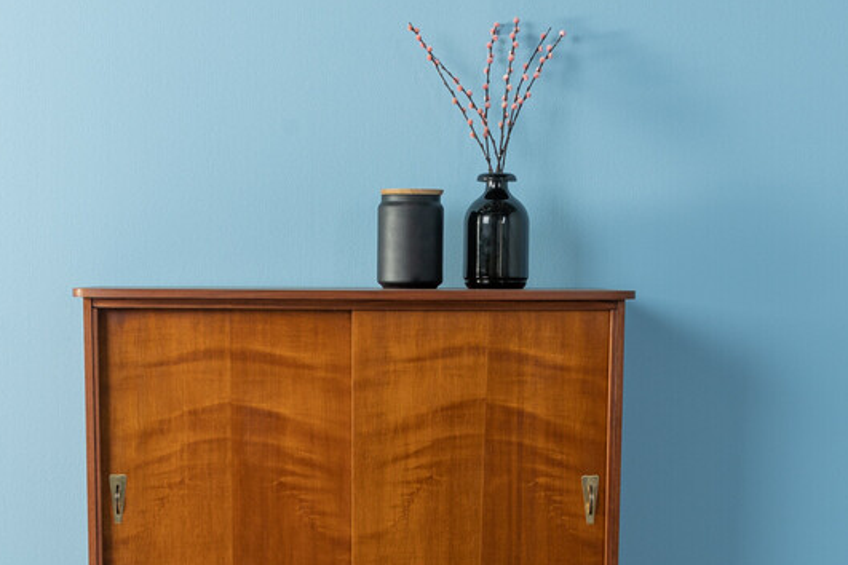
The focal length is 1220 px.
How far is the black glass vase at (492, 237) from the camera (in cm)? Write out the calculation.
Endpoints: (496, 173), (496, 288)
True size ≈ 23.2 cm
Size in the image = 288 - 173 = 115 px
Depth = focal length × true size / size in the image = 1220 × 23.2 / 115 = 246.1 cm
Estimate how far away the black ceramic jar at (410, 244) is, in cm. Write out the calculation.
Endpoints: (408, 188), (408, 289)
True size ≈ 19.9 cm
Size in the image = 289 - 188 = 101 px
Depth = focal length × true size / size in the image = 1220 × 19.9 / 101 = 240.4 cm
